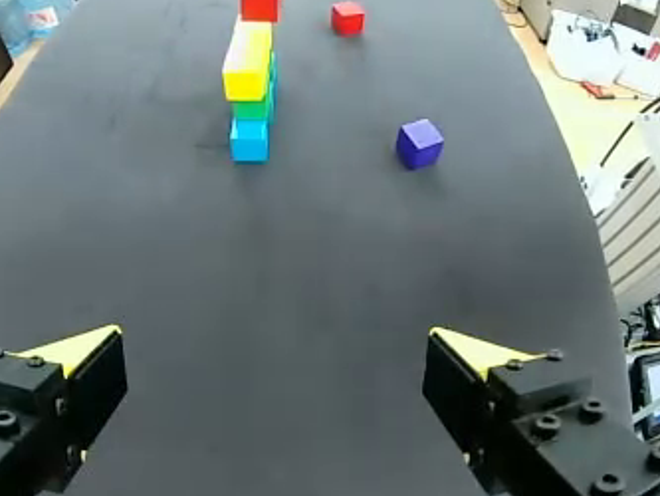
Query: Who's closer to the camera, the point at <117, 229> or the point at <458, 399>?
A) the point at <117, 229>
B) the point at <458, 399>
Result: B
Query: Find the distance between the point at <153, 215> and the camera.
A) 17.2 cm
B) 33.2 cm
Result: B
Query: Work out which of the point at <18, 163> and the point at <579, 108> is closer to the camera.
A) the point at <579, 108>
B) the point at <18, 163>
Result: B
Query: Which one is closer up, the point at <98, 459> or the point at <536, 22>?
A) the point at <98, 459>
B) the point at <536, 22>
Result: A
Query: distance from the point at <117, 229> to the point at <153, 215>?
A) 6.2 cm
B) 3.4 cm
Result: B
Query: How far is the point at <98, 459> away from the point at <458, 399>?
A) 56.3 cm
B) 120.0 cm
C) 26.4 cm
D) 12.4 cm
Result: C
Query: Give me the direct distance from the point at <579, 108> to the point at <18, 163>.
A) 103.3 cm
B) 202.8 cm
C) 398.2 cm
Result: B
